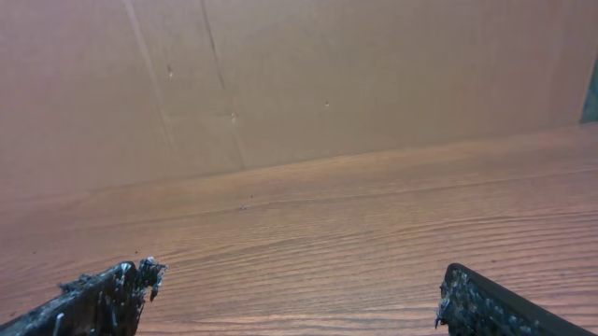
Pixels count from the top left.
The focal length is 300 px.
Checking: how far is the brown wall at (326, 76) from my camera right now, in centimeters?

It's 57.3 cm away.

